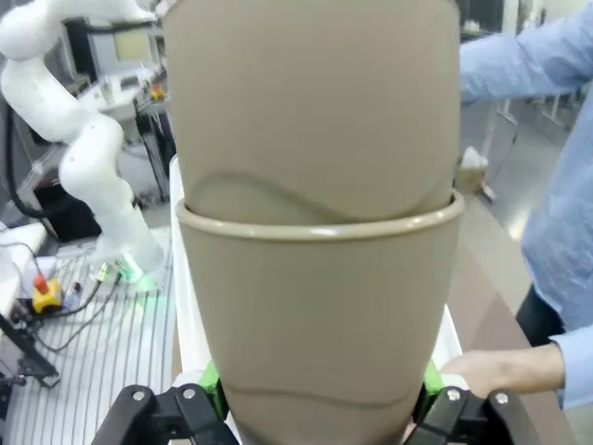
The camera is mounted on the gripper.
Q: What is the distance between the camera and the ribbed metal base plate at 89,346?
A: 66.2 centimetres
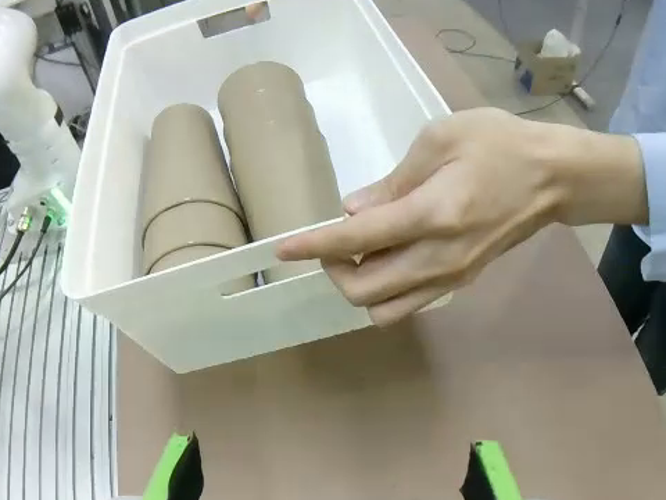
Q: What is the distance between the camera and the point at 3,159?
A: 195.9 centimetres
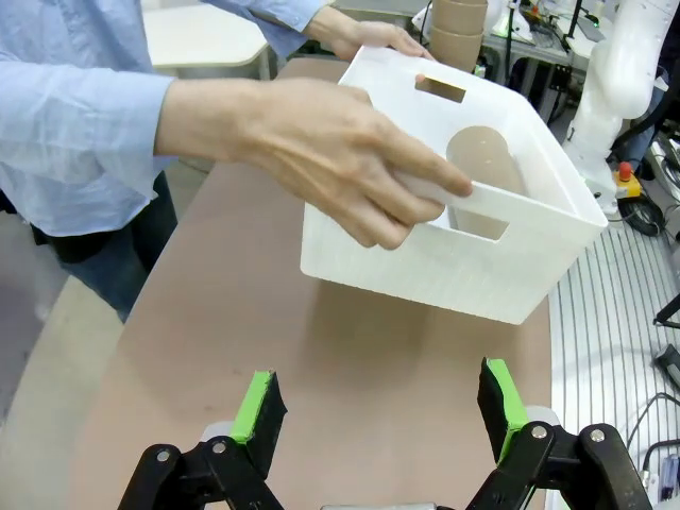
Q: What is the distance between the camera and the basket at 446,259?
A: 32.4 centimetres
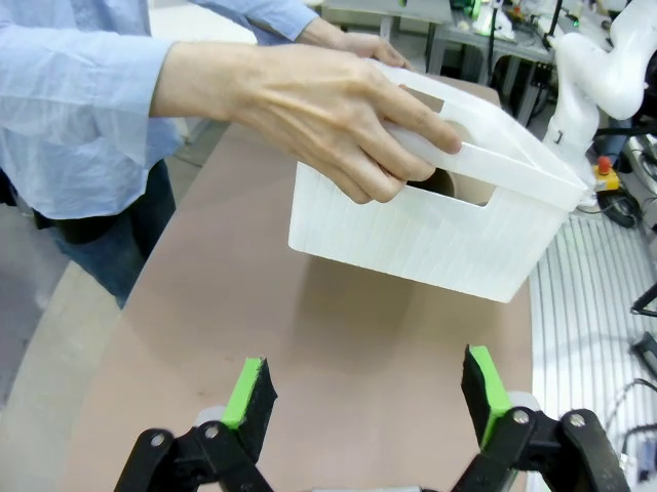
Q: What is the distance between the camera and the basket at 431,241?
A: 31.6 centimetres
